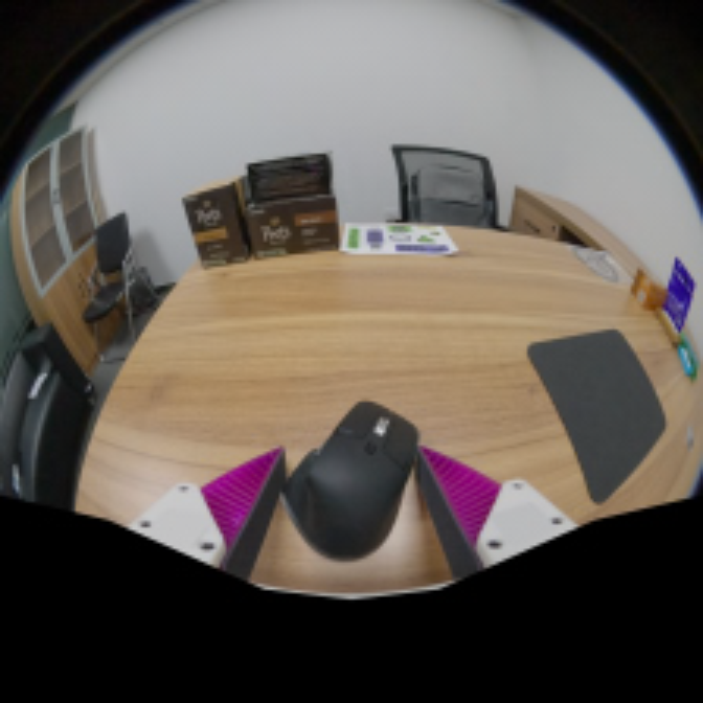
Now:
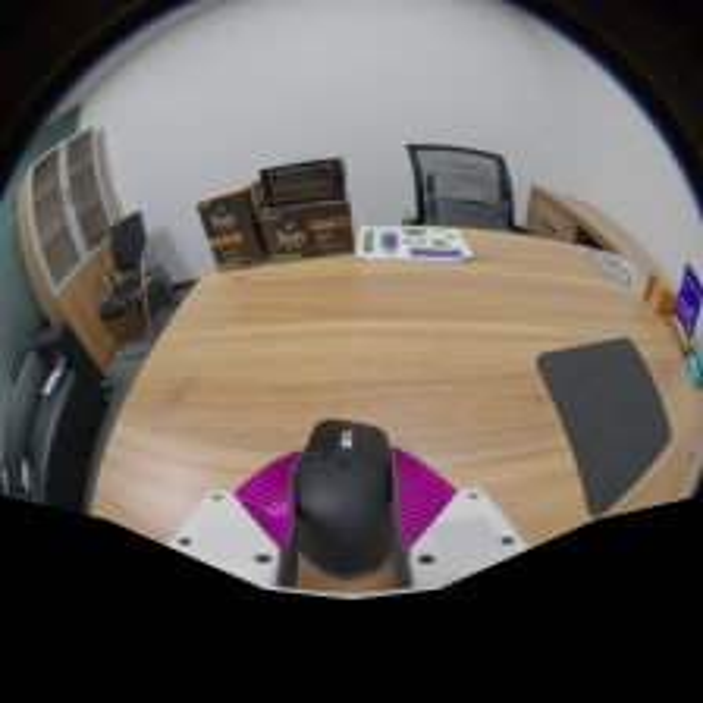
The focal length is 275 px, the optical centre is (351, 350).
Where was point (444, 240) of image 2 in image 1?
[429, 236]
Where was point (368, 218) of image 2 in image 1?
[353, 216]
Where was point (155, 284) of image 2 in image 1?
[138, 286]
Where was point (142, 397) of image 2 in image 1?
[124, 393]
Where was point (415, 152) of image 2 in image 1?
[400, 153]
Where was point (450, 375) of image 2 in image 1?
[441, 365]
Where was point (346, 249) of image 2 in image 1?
[331, 245]
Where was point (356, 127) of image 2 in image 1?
[341, 129]
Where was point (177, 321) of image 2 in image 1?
[160, 317]
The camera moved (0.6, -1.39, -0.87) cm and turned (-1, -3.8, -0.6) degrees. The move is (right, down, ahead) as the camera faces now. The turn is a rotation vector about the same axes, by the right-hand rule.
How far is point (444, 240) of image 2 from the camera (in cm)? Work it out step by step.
Match in image 1: (429, 236)
Lens distortion: too large to triangulate
Depth ≈ 46.9 cm
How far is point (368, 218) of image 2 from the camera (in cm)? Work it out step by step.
Match in image 1: (353, 216)
Lens distortion: too large to triangulate
Depth ≈ 154.3 cm
